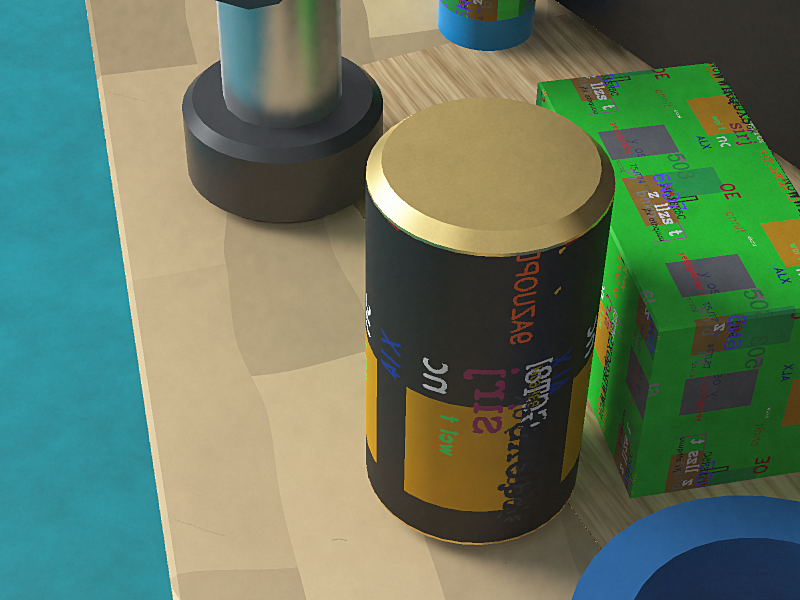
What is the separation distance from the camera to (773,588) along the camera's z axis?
0.430 metres

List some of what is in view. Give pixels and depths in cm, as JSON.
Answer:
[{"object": "box", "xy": [691, 282], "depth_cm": 45.5}]

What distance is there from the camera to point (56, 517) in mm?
1427

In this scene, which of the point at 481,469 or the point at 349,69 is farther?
the point at 349,69

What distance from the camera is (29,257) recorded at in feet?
5.554

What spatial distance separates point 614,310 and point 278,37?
6.21 inches

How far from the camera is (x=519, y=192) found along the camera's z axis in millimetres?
405

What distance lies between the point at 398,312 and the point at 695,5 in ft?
0.830

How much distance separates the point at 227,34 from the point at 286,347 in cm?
11.3

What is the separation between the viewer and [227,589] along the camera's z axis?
46.2 centimetres

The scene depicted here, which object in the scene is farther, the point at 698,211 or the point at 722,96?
the point at 722,96

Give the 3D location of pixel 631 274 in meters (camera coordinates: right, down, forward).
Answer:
(0.067, -0.007, 0.458)

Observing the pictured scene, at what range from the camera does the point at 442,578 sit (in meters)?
0.466

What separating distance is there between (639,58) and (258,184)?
0.182 m

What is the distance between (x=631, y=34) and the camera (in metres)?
0.652

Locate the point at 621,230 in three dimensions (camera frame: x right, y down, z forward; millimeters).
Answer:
(66, -21, 472)

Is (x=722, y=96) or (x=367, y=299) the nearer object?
(x=367, y=299)

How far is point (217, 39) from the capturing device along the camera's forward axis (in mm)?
679
